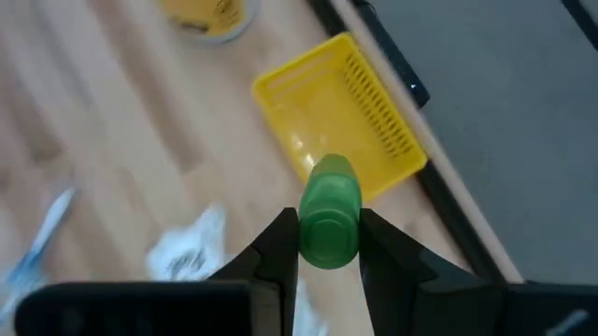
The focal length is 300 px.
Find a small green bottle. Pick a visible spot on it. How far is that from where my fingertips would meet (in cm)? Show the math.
Where the fingertips would meet: pixel (328, 221), depth ~ 10.9 cm
Small green bottle: pixel (329, 217), depth ~ 9.7 cm
Ahead = object depth - fingertip depth = 9.7 - 10.9 = -1.2 cm
Right of the fingertips ~ -0.1 cm
Down from the fingertips ~ -0.3 cm
Straight-line distance = sqrt(ahead**2 + right**2 + down**2) = sqrt((-1.2)**2 + (-0.1)**2 + (-0.3)**2) = 1.2 cm
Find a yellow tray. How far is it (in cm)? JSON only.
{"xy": [348, 121], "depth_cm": 34.3}
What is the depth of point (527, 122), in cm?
125.1
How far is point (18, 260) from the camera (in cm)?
31.0
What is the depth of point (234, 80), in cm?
34.6
